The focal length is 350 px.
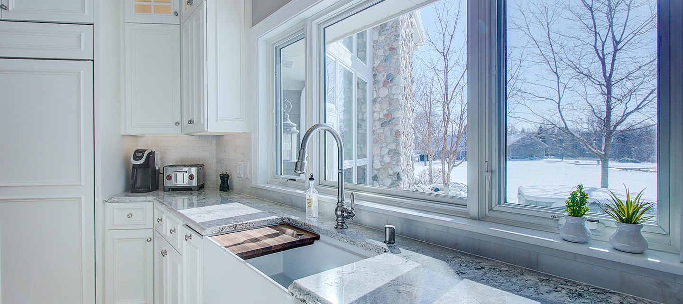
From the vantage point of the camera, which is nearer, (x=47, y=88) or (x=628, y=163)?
(x=628, y=163)

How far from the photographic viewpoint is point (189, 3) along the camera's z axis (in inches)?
103

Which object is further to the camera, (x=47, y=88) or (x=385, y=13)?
(x=47, y=88)

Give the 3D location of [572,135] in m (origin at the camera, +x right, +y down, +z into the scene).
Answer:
(0.72, -0.05, 1.09)

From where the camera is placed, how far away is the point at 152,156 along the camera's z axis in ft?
9.43

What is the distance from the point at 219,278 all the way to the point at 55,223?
68.0 inches

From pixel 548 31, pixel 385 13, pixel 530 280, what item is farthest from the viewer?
pixel 385 13

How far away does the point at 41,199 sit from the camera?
2.40 metres

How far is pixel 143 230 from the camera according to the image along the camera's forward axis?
2.55 meters

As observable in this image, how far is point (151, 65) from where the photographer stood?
278 cm

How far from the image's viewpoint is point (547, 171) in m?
1.15

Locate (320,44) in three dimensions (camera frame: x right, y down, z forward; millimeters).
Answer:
(-127, -660, 2170)

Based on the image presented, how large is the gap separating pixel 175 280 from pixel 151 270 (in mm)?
713

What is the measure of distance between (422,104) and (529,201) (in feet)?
2.15

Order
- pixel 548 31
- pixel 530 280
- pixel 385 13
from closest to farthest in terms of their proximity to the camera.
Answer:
pixel 530 280 < pixel 548 31 < pixel 385 13

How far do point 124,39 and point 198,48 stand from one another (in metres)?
0.72

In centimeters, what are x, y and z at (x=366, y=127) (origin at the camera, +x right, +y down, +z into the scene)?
(15, -14, 206)

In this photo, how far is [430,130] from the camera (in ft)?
5.26

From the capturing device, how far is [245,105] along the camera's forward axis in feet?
8.77

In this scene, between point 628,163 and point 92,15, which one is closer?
point 628,163

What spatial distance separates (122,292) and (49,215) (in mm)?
732

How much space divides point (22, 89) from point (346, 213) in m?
2.40

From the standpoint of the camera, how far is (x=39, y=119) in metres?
2.38
